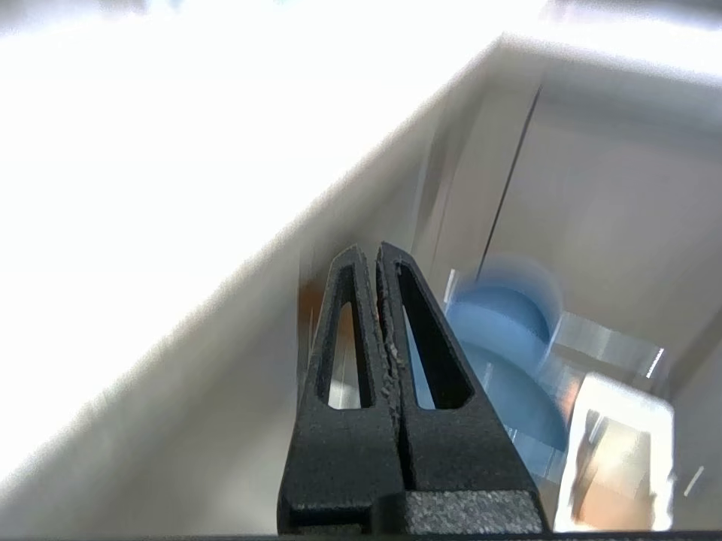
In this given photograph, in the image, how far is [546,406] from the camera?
0.469 meters

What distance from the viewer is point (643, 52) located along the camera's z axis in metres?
0.449

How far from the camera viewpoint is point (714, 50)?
447mm

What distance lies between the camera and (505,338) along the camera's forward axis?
1.704 feet

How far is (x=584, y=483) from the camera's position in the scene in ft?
1.396

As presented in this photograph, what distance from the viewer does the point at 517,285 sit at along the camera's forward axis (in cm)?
55.9

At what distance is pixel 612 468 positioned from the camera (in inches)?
17.18
